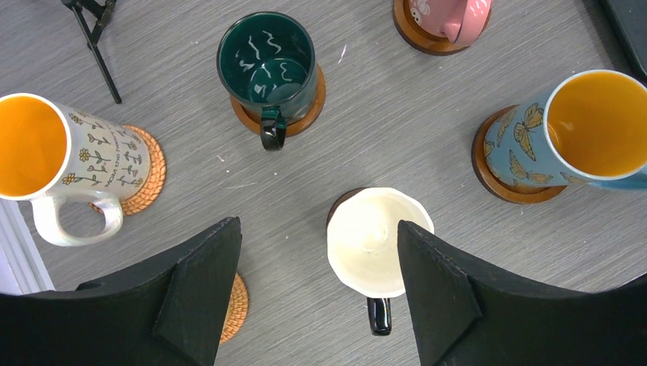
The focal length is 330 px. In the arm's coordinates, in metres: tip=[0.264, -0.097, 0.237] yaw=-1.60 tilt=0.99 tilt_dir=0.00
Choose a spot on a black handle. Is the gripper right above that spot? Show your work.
Black handle: at (378, 304)
Spot straight below the gripper: (327, 224)
Error right in the image ≈ 0.039 m
Error up in the image ≈ -0.062 m
Image right, in the arm's axes = (cos(yaw), sin(yaw)) = (cos(-1.60), sin(-1.60)) = (-0.029, -1.000)
Image up, in the arm's axes = (-sin(yaw), cos(yaw)) = (1.000, -0.029)
Move = error right × image right + error up × image up = 0.039 × (-0.029, -1.000) + (-0.062) × (1.000, -0.029) = (-0.063, -0.037) m
New position = tip + move = (0.264, -0.097) + (-0.063, -0.037) = (0.201, -0.134) m
Distance to move = √((-0.063)² + (-0.037)²) = 0.073 m
Lined up (within 0.02 m)? 0.073 ≥ 0.02, so no
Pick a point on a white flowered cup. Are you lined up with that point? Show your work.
White flowered cup: at (75, 159)
Spot straight below the gripper: (327, 224)
Error right in the image ≈ -0.206 m
Error up in the image ≈ 0.054 m
Image right, in the arm's axes = (cos(yaw), sin(yaw)) = (cos(-1.60), sin(-1.60)) = (-0.029, -1.000)
Image up, in the arm's axes = (-sin(yaw), cos(yaw)) = (1.000, -0.029)
Move = error right × image right + error up × image up = -0.206 × (-0.029, -1.000) + 0.054 × (1.000, -0.029) = (0.060, 0.204) m
New position = tip + move = (0.264, -0.097) + (0.060, 0.204) = (0.324, 0.107) m
Distance to move = √(0.060² + 0.204²) = 0.213 m
Lined up (within 0.02 m)? 0.213 ≥ 0.02, so no
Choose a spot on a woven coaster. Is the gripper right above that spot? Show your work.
Woven coaster: at (239, 300)
Spot straight below the gripper: (327, 224)
Error right in the image ≈ -0.103 m
Error up in the image ≈ -0.083 m
Image right, in the arm's axes = (cos(yaw), sin(yaw)) = (cos(-1.60), sin(-1.60)) = (-0.029, -1.000)
Image up, in the arm's axes = (-sin(yaw), cos(yaw)) = (1.000, -0.029)
Move = error right × image right + error up × image up = -0.103 × (-0.029, -1.000) + (-0.083) × (1.000, -0.029) = (-0.080, 0.105) m
New position = tip + move = (0.264, -0.097) + (-0.080, 0.105) = (0.184, 0.008) m
Distance to move = √((-0.080)² + 0.105²) = 0.132 m
Lined up (within 0.02 m)? 0.132 ≥ 0.02, so no
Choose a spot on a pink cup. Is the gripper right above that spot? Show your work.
Pink cup: at (452, 19)
Spot straight below the gripper: (327, 224)
Error right in the image ≈ 0.124 m
Error up in the image ≈ 0.203 m
Image right, in the arm's axes = (cos(yaw), sin(yaw)) = (cos(-1.60), sin(-1.60)) = (-0.029, -1.000)
Image up, in the arm's axes = (-sin(yaw), cos(yaw)) = (1.000, -0.029)
Move = error right × image right + error up × image up = 0.124 × (-0.029, -1.000) + 0.203 × (1.000, -0.029) = (0.199, -0.130) m
New position = tip + move = (0.264, -0.097) + (0.199, -0.130) = (0.463, -0.227) m
Distance to move = √(0.199² + (-0.130)²) = 0.238 m
Lined up (within 0.02 m)? 0.238 ≥ 0.02, so no
